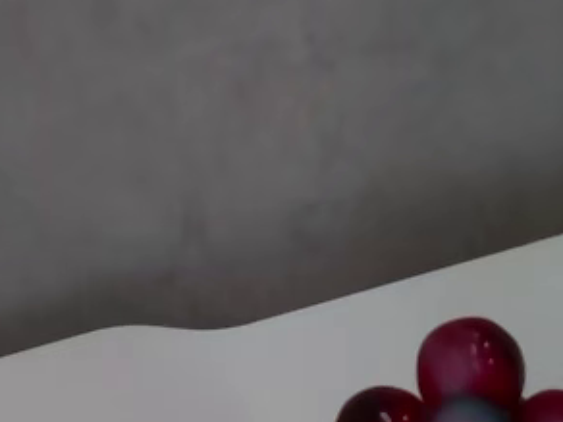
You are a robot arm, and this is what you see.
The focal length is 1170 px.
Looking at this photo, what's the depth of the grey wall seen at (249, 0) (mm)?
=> 444 millimeters
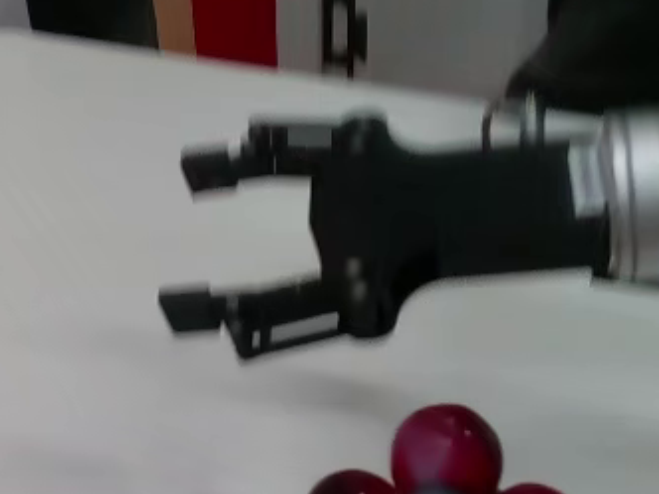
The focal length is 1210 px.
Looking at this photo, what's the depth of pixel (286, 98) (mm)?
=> 715 millimeters
